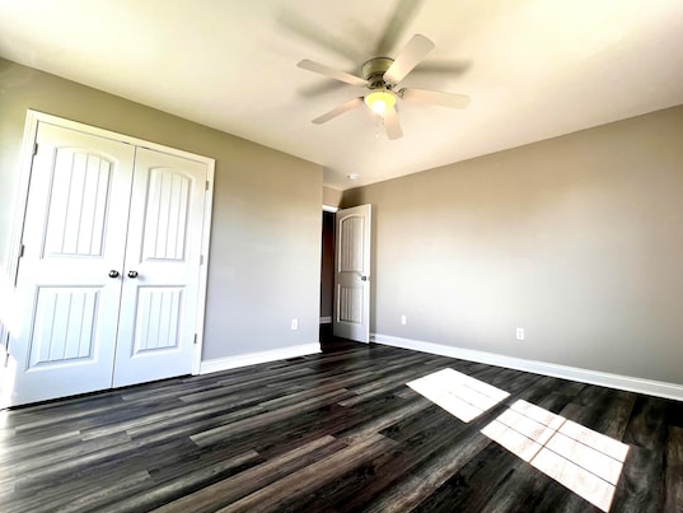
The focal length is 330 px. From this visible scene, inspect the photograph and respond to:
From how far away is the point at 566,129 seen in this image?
124 inches

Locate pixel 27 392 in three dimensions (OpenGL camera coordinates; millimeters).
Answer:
(-2304, -997, -2641)

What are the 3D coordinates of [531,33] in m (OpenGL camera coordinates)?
(1.21, 1.41, -1.93)

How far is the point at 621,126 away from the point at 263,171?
3.77 metres

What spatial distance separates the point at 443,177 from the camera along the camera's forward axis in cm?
436

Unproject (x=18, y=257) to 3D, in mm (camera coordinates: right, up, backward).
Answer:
(-2373, 1, -2605)

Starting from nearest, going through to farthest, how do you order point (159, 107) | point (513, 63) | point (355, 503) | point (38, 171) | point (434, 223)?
1. point (355, 503)
2. point (513, 63)
3. point (38, 171)
4. point (159, 107)
5. point (434, 223)

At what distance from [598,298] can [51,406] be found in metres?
4.67

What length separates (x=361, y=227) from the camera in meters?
5.25

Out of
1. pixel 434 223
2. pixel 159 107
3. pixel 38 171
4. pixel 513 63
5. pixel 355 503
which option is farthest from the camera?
pixel 434 223

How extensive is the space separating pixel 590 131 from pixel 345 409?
3.52 m

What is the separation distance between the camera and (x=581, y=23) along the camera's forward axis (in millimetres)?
1831

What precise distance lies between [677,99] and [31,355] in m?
5.60

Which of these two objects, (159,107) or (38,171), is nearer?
(38,171)

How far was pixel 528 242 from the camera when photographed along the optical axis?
3.49 metres

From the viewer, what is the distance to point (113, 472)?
1753mm

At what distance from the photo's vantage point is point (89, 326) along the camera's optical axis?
2880mm

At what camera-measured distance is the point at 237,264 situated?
3.72m

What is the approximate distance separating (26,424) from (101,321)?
811 millimetres

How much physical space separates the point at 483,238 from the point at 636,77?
2.03 metres

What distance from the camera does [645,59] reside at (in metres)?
2.10

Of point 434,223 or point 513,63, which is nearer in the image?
point 513,63

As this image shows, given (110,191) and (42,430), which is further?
(110,191)
